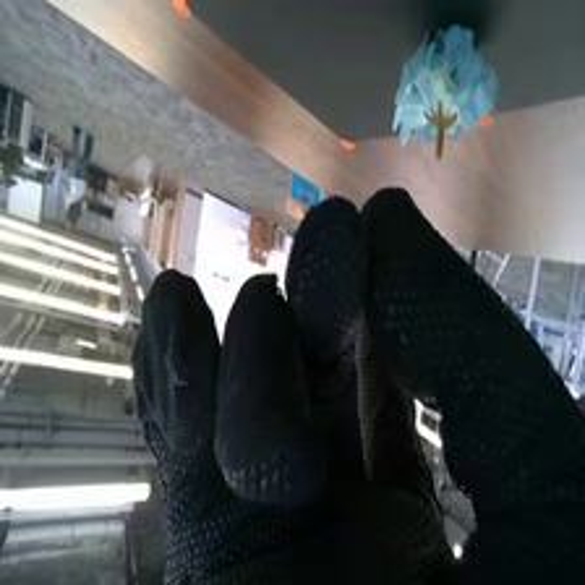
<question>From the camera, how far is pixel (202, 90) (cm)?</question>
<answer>About 31.2 centimeters</answer>
